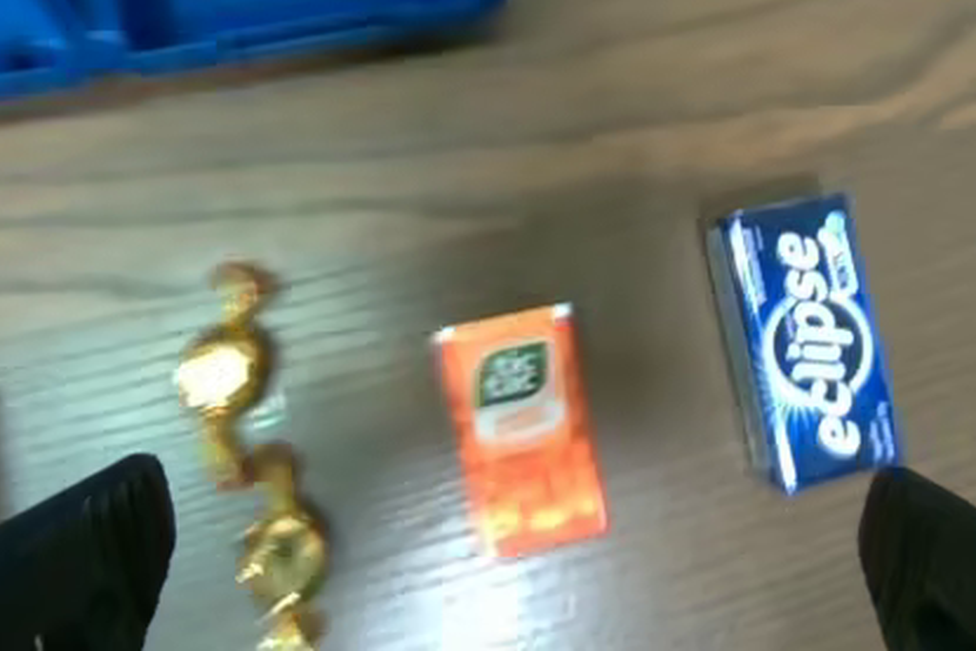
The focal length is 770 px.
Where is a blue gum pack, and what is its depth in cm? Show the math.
Pixel: (805, 346)
Endpoints: (773, 202), (830, 478)
Size in the image = √((830 − 773)² + (478 − 202)²) = 282 px
Real size ≈ 7.7 cm
Distance = focal length × real size / size in the image = 770 × 7.7 / 282 = 21.0 cm
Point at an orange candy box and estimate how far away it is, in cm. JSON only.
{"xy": [523, 426], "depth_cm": 20.4}
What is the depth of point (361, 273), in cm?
22.0
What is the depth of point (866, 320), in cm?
21.2
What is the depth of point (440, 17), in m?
0.202
